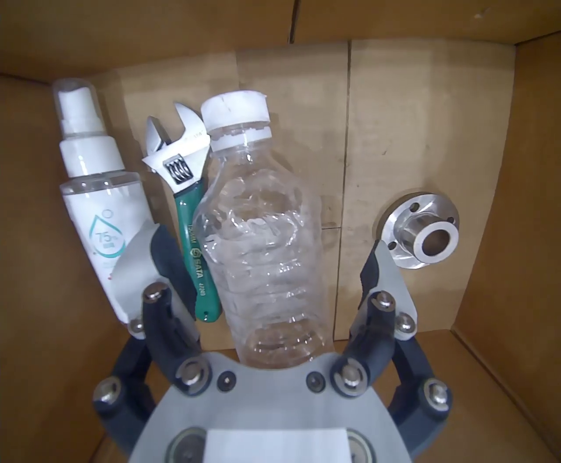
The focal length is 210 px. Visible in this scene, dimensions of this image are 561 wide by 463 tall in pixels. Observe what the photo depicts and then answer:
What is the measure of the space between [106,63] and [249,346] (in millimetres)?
174

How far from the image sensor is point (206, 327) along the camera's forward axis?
0.619 feet

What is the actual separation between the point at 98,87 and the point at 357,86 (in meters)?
0.154

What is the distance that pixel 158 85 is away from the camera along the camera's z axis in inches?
4.65

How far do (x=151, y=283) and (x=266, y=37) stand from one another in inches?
5.05

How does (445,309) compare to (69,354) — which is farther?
(445,309)

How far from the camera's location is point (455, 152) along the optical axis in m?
0.136

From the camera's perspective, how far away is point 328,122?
0.126 meters

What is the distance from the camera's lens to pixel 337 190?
142mm

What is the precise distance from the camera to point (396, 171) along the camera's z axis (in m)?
0.139

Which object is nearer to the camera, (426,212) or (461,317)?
(426,212)

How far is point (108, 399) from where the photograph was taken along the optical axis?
0.198ft

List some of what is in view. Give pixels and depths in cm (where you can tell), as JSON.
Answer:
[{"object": "flange", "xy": [420, 230], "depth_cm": 12.8}, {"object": "clear plastic bottle", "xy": [253, 211]}]

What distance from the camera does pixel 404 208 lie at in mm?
138

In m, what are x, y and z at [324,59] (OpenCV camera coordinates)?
(0.028, -0.098, 0.113)

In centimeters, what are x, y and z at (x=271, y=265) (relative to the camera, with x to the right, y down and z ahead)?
(-0.1, 1.5, 9.8)

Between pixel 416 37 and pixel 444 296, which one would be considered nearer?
pixel 416 37

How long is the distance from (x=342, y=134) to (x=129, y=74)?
13.2cm
